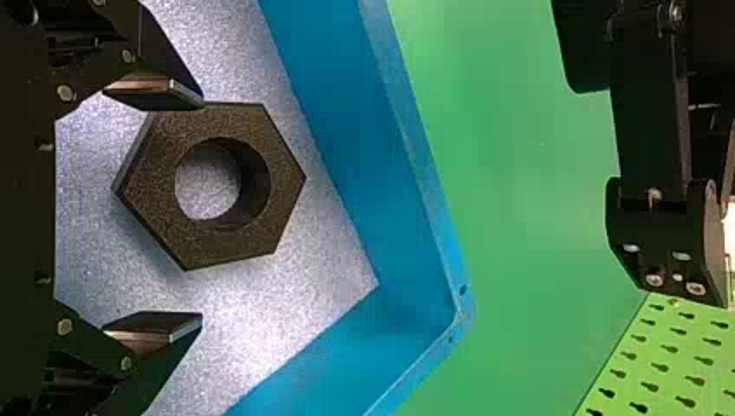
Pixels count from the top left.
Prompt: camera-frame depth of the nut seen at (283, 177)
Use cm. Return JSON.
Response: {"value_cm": 22.5}

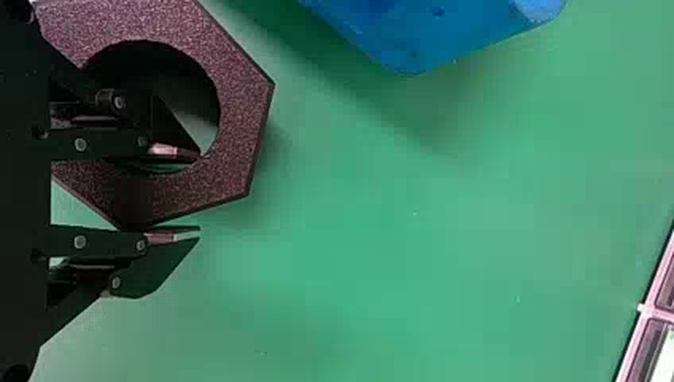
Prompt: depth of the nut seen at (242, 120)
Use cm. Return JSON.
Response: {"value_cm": 14.1}

